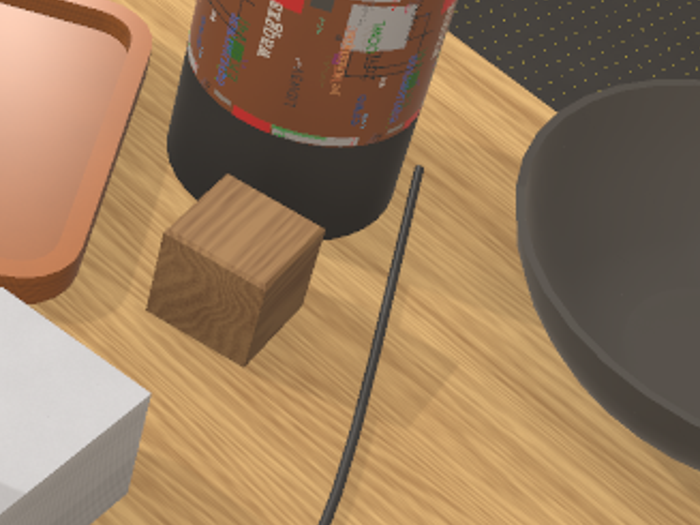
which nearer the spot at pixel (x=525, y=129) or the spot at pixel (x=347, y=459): the spot at pixel (x=347, y=459)
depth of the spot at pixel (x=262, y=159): 60 centimetres
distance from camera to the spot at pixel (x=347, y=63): 58 centimetres
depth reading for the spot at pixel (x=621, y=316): 63 centimetres
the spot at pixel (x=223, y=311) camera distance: 57 centimetres
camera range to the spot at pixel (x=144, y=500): 54 centimetres
